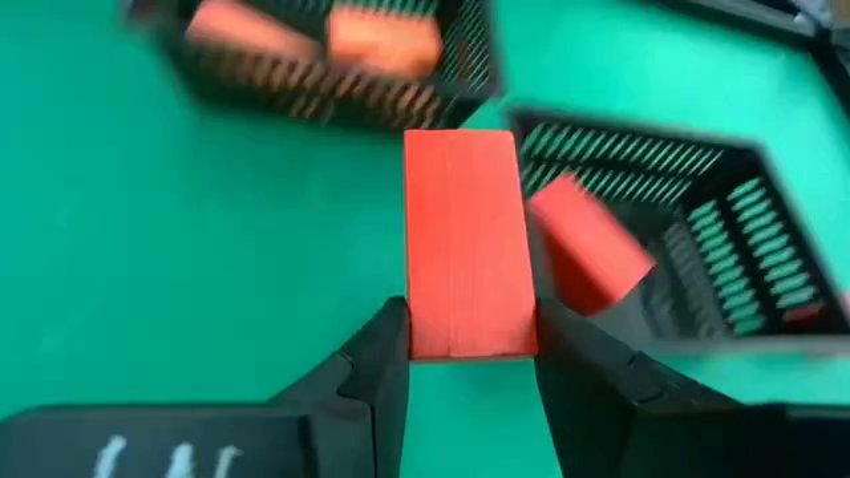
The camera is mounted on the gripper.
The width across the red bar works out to three centimetres.
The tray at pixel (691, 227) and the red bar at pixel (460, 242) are twenty centimetres apart.
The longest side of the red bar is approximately six centimetres.
